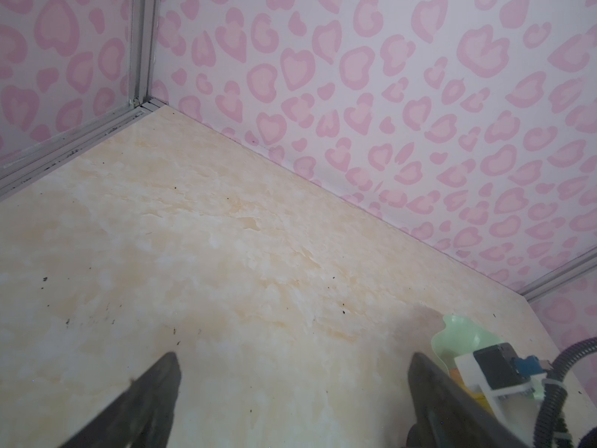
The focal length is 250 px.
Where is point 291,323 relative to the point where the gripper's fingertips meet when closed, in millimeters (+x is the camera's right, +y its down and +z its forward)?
(-7, 78, 253)

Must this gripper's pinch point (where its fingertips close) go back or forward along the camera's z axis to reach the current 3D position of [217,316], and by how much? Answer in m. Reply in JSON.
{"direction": "forward", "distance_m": 0.211}

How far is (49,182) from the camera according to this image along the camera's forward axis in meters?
0.31

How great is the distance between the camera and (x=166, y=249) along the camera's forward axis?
33.1 centimetres

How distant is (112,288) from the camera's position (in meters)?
0.27

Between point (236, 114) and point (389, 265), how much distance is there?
47.4 centimetres

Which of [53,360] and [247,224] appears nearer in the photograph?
[53,360]

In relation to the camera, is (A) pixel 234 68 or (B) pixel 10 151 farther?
(A) pixel 234 68

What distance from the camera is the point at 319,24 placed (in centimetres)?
47.6

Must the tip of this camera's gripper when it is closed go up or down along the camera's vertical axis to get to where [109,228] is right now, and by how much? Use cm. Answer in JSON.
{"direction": "up", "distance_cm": 4.6}

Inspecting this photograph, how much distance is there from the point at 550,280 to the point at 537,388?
30.09 inches

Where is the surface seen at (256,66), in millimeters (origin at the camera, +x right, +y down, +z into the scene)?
(-88, -309, 525)

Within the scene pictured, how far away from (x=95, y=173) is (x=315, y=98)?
0.43 meters

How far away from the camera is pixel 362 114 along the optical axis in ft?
1.84

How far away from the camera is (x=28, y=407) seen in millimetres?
190

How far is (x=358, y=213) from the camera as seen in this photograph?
2.077ft

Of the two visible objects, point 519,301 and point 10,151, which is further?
point 519,301

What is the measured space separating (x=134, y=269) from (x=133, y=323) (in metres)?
0.06

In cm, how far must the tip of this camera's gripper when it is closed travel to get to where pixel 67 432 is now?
22.8

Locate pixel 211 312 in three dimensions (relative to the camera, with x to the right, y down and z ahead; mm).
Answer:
(-107, 101, 305)

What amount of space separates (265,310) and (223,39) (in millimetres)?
496

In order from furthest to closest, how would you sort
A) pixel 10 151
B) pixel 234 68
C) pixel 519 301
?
pixel 519 301
pixel 234 68
pixel 10 151

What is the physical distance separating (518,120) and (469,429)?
683 millimetres

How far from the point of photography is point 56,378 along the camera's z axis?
207mm

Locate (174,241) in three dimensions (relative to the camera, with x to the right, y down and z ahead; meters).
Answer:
(-0.172, 0.023, 0.344)

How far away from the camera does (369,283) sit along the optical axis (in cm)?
48.0

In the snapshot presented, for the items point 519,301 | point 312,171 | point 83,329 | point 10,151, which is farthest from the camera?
point 519,301
